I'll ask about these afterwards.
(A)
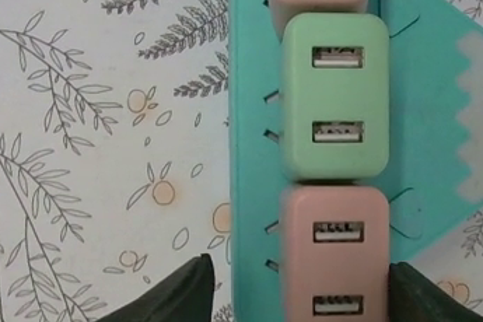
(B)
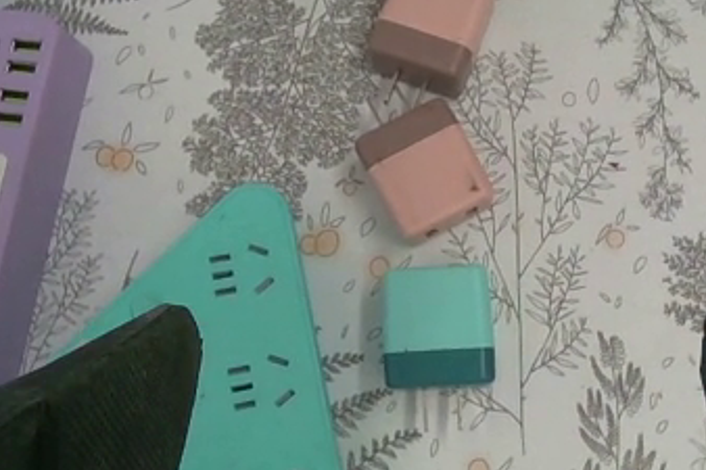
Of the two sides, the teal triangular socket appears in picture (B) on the left.
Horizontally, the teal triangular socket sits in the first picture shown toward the right.
